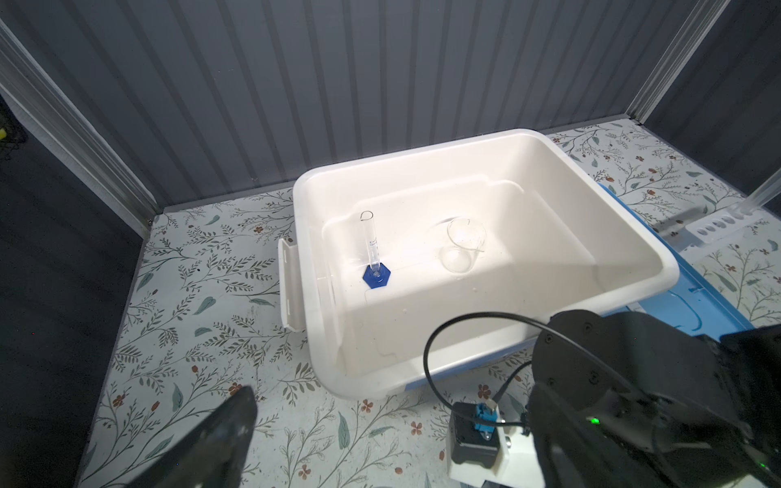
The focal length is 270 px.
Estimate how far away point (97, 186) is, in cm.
45.5
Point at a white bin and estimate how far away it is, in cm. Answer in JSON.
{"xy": [570, 253], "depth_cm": 33.5}
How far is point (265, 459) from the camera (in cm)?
30.2
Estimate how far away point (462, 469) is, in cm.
19.9
